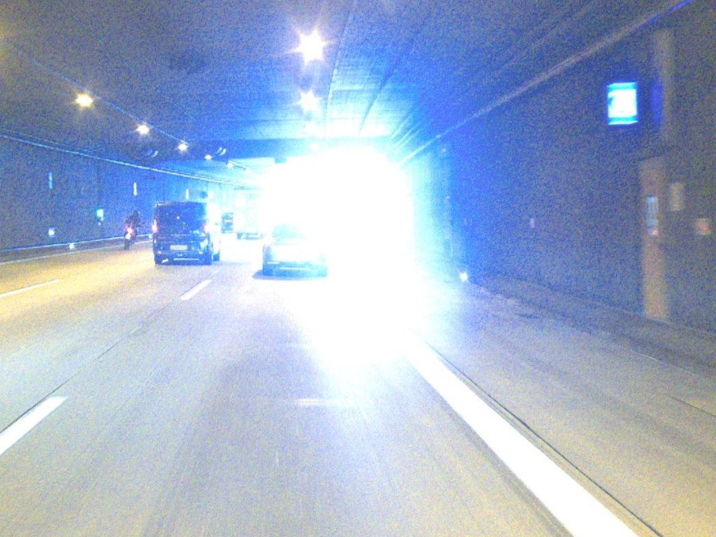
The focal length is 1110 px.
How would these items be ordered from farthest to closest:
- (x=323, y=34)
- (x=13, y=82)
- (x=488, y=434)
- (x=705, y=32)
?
(x=13, y=82)
(x=323, y=34)
(x=705, y=32)
(x=488, y=434)

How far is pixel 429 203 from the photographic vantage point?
1768 inches

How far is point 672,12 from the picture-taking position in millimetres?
14665

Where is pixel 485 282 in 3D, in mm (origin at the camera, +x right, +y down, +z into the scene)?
(2841, 299, 25147)

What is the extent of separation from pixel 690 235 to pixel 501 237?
13.3 metres

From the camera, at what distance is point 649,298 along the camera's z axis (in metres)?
16.7

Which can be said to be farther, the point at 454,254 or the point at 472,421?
the point at 454,254

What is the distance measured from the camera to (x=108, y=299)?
67.4 ft

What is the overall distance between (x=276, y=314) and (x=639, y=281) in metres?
5.62

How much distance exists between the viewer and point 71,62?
82.5 ft

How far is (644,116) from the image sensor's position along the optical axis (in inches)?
634

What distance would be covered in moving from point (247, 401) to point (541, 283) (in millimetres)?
15191

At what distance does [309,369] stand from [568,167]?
11.0 meters

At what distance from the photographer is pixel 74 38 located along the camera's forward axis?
22013mm

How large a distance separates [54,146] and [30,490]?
145 ft

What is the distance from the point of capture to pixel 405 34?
2316 cm

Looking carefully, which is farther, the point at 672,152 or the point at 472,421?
the point at 672,152

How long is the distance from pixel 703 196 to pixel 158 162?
197 feet

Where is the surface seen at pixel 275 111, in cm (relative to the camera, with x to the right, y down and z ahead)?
(-295, -537, 3957)

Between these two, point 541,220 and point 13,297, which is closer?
point 13,297

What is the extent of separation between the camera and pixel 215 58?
25655mm

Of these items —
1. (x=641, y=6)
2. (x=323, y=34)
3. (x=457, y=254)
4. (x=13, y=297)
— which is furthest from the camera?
(x=457, y=254)

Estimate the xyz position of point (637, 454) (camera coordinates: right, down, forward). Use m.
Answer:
(1.83, 1.16, 7.49)
